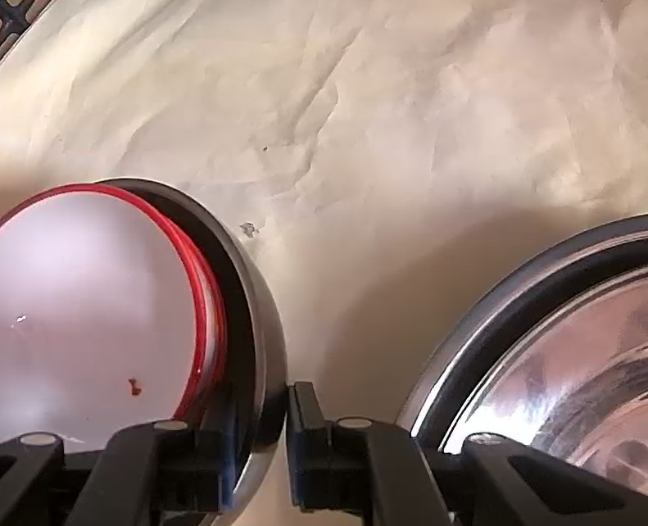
What's the camera-distance offset of the point at (626, 32) beyond the point at (303, 396)? In centimetres, please. A rough figure will do. Don't use digits. Seven centimetres.
Note to self: check how much farther the point at (337, 58) is from the camera than the point at (510, 107). In centimetres, please. A rough figure will do. Don't use digits. Three centimetres.
For this image, is the point at (6, 192) less than 20 centimetres away from the camera? No.
I'm wondering how far the point at (303, 396) is from the point at (337, 58). In centimetres, please. A rough figure will do. Don't use digits. Sixteen centimetres.
What's the camera's distance to the point at (218, 111)? In centimetres, please. A rough figure will do. Don't use digits. Twenty-six centimetres.
